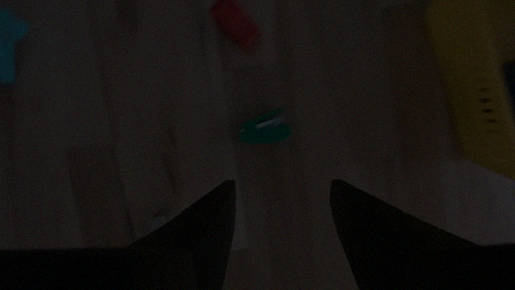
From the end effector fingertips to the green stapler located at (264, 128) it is 3.5 in.
